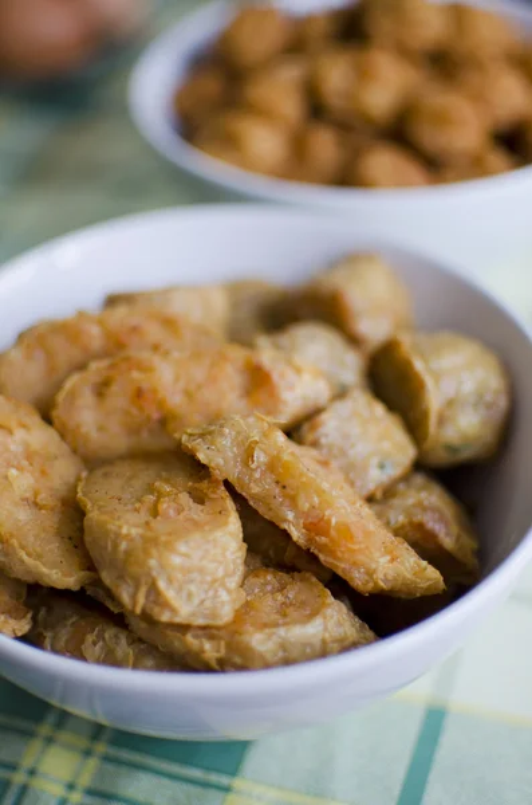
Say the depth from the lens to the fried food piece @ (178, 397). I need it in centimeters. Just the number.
33.3
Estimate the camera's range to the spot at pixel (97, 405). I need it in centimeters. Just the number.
33.2
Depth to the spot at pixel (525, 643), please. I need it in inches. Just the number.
13.6
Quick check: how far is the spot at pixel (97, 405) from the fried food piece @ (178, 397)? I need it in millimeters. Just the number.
19
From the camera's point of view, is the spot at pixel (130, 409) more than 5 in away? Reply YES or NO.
YES
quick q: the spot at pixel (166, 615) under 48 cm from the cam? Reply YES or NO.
YES
